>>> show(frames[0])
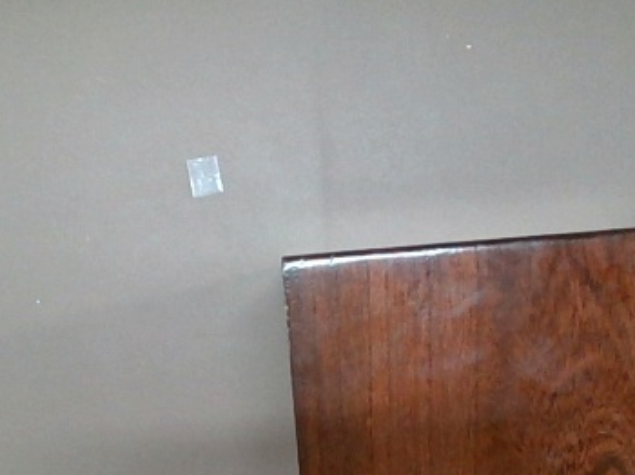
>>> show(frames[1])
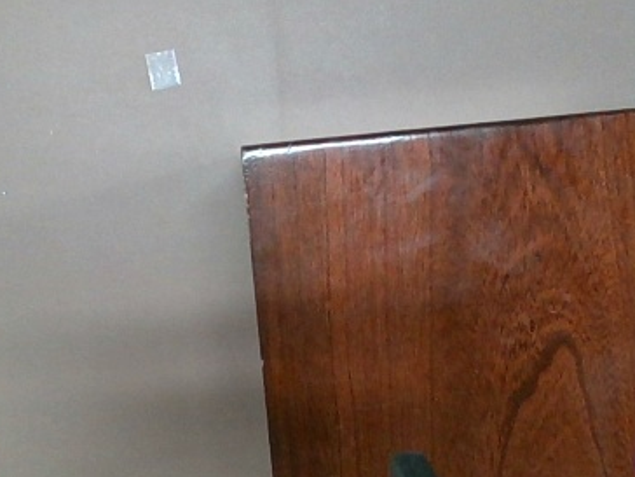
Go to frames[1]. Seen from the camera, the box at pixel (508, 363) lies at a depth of 14 inches.
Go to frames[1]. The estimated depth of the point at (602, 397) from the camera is 15 inches.
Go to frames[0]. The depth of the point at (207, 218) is 22 inches.
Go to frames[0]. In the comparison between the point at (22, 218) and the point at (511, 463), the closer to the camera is the point at (511, 463).
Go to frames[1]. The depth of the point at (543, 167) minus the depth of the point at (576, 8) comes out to -8 inches.
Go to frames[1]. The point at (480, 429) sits 15 inches from the camera.
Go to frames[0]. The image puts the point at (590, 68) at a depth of 23 inches.
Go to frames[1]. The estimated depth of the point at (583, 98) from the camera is 22 inches.
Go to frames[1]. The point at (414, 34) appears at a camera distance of 22 inches.
